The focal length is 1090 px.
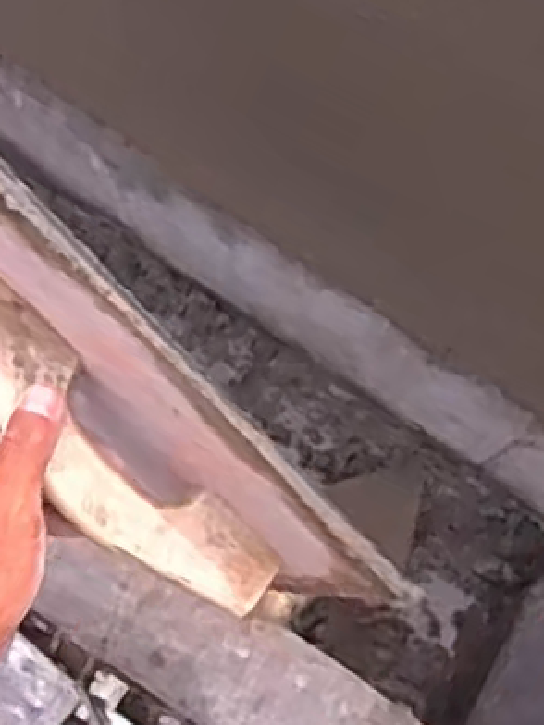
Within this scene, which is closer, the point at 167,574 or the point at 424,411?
the point at 167,574

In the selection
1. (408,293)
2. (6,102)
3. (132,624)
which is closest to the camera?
(132,624)

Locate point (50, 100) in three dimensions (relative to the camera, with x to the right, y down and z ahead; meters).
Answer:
(-0.175, -0.206, 0.870)

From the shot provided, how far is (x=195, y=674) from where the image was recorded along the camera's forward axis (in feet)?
2.36

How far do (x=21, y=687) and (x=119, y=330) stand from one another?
98.0cm

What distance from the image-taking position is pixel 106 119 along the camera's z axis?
839 millimetres

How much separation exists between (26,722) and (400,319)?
2.595ft

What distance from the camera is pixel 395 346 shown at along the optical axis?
0.85 m

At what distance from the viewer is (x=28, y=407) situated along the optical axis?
0.49 meters

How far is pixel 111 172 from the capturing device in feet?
3.06

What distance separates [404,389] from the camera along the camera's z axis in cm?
91.9

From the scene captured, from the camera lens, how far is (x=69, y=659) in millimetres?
1411

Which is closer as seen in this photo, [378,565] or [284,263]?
[378,565]

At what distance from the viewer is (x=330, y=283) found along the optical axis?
83.9 centimetres

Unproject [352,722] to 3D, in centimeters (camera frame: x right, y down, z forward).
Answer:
(5.3, 23.7, 71.1)

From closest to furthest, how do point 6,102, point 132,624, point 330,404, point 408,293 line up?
point 132,624
point 408,293
point 6,102
point 330,404

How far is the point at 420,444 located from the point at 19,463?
0.60 m

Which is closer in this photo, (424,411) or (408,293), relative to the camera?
(408,293)

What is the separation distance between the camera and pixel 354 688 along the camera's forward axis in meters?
0.71

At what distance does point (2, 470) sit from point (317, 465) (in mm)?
593

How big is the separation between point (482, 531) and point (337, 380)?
7.72 inches

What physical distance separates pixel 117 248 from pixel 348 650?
44.3 centimetres

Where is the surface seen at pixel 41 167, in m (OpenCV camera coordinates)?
(-0.209, -0.176, 0.994)
